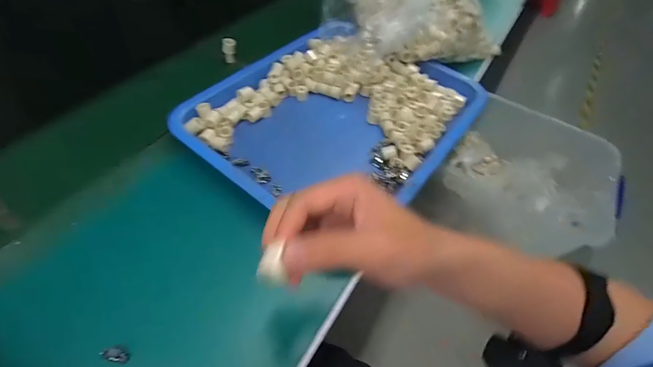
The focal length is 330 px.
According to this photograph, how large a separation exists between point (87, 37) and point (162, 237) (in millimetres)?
849

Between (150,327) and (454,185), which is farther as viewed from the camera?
(454,185)

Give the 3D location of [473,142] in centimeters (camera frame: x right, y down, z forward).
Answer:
(49.1, -13.7, 110.9)

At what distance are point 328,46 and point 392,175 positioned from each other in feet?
0.939

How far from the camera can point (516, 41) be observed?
2199 mm

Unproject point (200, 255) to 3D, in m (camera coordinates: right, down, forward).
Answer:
(-0.195, 0.112, 0.514)

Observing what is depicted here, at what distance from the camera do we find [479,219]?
1.061 meters

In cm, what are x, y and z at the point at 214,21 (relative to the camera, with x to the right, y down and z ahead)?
(-26.8, -38.8, 79.7)

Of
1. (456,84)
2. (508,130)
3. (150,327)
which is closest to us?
(150,327)

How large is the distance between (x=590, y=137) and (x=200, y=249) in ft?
4.124

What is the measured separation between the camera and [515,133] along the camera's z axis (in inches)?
52.88

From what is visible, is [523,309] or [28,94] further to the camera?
[28,94]

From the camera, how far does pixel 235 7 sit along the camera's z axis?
80.8cm

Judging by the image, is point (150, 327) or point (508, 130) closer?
point (150, 327)

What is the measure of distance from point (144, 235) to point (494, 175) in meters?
1.045

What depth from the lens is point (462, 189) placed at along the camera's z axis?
1055 millimetres

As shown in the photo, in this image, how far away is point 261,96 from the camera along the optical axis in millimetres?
533

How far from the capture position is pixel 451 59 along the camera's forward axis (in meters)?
0.667

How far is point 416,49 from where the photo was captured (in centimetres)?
58.3

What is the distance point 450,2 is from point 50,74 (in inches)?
39.05

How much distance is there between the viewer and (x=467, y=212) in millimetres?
1064

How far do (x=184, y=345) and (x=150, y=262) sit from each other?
0.122 m

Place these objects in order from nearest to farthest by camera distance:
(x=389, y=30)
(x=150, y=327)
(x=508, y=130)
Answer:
(x=150, y=327) → (x=389, y=30) → (x=508, y=130)
